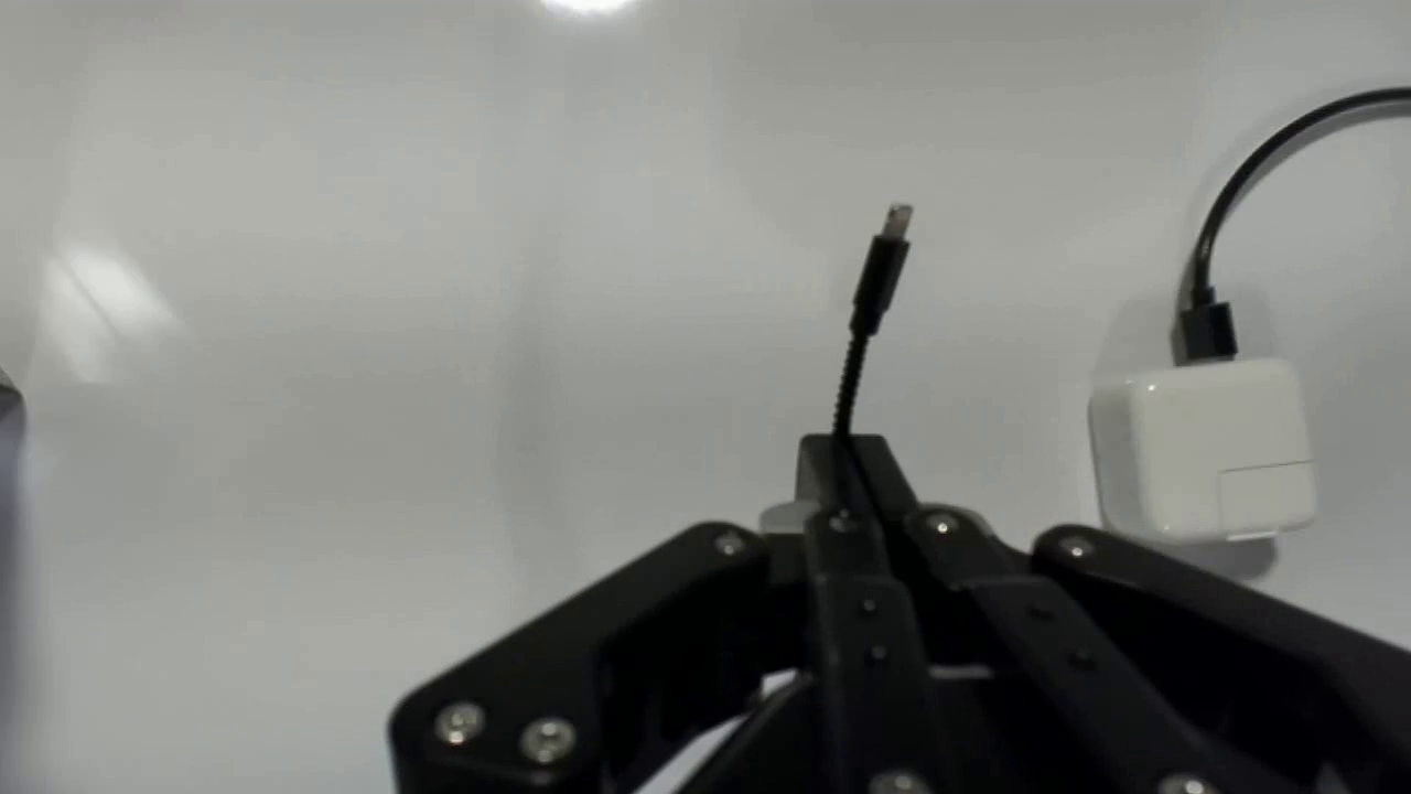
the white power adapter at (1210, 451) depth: 0.21 metres
